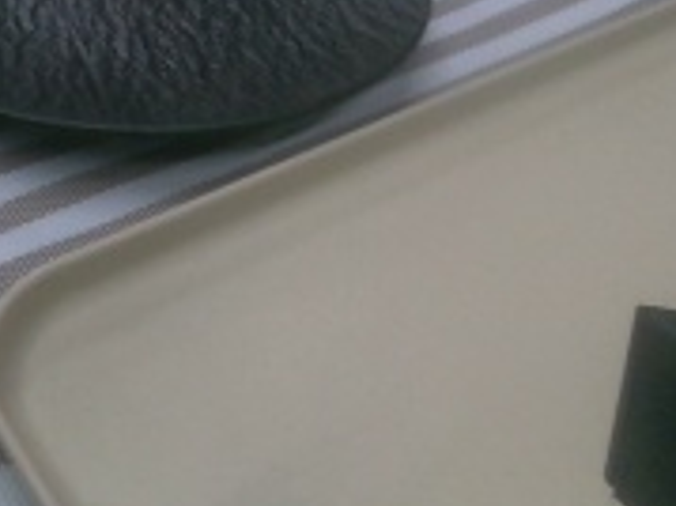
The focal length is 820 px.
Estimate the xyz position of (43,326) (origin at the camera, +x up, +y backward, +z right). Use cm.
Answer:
(-1.8, -19.2, -7.2)

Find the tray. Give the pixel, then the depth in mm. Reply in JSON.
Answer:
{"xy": [424, 364], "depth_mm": 212}

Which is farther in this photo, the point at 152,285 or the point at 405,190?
the point at 405,190

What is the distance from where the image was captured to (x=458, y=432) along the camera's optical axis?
200 millimetres

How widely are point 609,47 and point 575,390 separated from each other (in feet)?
0.528

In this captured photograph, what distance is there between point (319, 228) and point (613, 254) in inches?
3.33

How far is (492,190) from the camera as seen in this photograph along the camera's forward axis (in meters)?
0.264

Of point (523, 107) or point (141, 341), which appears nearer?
point (141, 341)

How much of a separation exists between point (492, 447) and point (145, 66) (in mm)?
162

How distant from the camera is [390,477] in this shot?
0.187 metres

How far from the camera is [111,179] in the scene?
0.789 ft

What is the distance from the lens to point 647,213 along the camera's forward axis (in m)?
0.271

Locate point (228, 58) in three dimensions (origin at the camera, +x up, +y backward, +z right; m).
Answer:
(0.066, -0.279, -0.038)

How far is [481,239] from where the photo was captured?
24.8 cm

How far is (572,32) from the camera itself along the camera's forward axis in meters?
0.345

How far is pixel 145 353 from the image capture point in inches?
7.69

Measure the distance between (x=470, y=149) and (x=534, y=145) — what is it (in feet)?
0.074

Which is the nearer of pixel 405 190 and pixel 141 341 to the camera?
pixel 141 341
